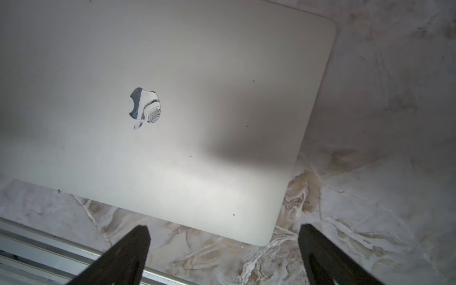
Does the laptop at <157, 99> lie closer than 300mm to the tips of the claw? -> Yes
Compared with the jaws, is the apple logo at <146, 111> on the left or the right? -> Left
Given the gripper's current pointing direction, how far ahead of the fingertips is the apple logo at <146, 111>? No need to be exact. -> 10cm
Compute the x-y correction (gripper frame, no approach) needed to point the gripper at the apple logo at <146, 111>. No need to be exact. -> Left by 8cm; up by 4cm
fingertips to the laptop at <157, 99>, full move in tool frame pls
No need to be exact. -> Left by 7cm; up by 5cm; forward by 10cm
